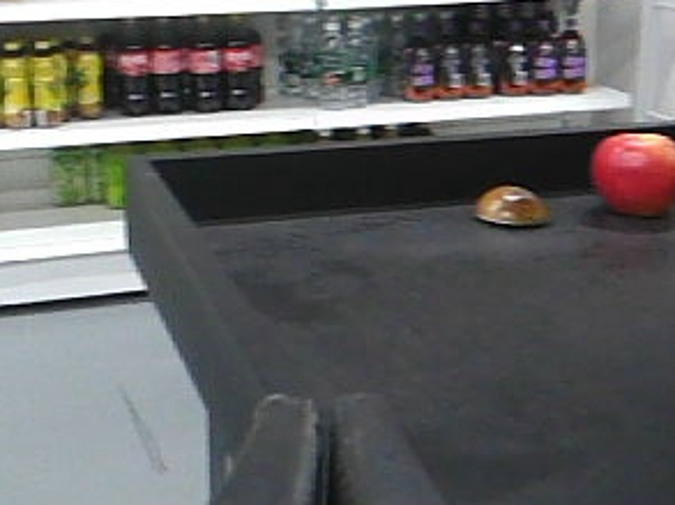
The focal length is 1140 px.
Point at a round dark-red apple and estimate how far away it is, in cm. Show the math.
Pixel: (639, 169)
Endpoints: (639, 132), (639, 215)
Apparent span = 215 - 132 = 83 px
Physical span: about 8.8 cm
Distance = focal length * physical span / apparent span = 1140 * 8.8 / 83 = 120.9 cm
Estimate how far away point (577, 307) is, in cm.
96.2
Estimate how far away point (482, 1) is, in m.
2.982
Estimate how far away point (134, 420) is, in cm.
221.9
